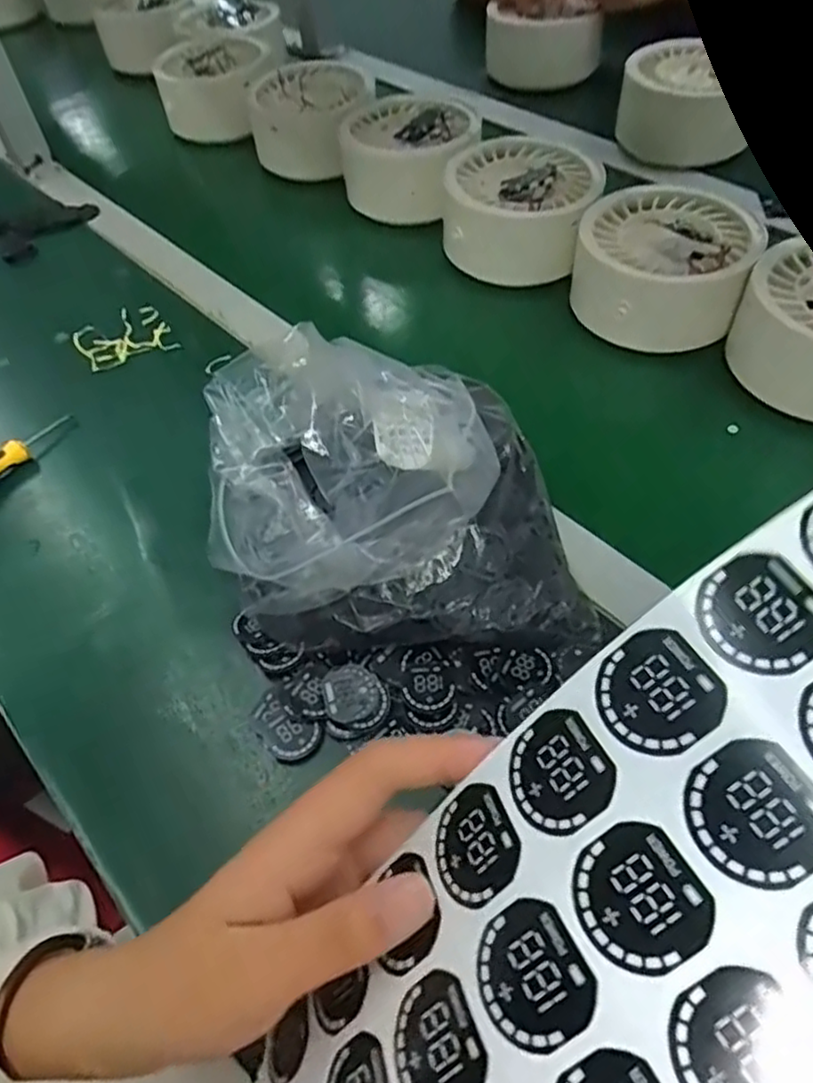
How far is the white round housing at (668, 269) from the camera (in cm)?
56.6
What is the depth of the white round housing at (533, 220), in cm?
61.8
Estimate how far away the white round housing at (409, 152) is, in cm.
67.7
